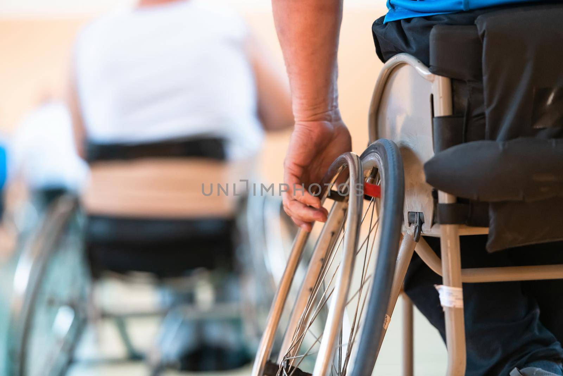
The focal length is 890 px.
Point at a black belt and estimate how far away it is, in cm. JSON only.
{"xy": [158, 149], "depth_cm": 229.4}
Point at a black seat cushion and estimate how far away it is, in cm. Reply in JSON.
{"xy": [159, 245], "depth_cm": 234.4}
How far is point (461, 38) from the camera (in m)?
1.17
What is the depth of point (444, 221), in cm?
118.8
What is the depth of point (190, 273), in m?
2.44
